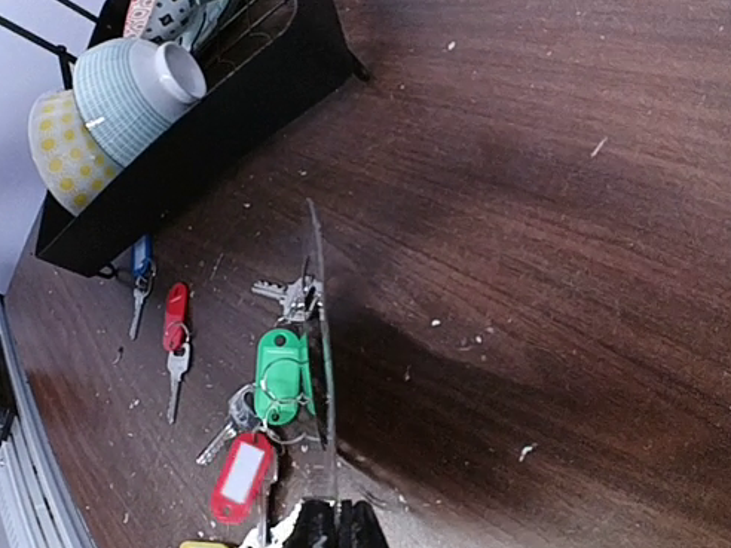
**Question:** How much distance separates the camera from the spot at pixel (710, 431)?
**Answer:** The distance between the lens and the spot at pixel (710, 431) is 13.7 cm.

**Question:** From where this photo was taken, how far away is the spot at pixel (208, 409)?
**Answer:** The spot at pixel (208, 409) appears at a camera distance of 27.7 cm.

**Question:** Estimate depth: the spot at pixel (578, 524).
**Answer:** From the viewpoint of this photo, the spot at pixel (578, 524) is 15.3 cm away.

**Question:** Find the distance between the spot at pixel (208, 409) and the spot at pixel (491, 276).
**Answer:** Straight-line distance, the spot at pixel (208, 409) to the spot at pixel (491, 276): 17.7 cm.

